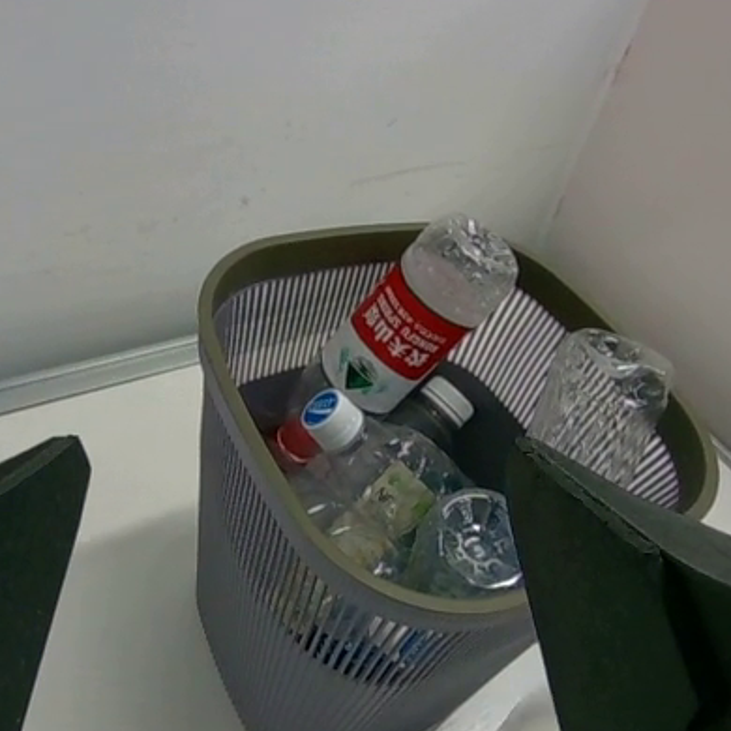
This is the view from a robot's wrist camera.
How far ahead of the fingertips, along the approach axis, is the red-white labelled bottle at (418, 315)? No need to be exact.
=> roughly 21 centimetres
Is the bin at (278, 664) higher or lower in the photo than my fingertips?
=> lower
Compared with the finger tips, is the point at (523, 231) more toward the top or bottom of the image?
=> top
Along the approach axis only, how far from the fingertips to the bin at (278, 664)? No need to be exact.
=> roughly 5 centimetres
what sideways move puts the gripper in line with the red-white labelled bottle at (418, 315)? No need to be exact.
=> 6 centimetres right
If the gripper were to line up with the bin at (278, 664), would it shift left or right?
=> left
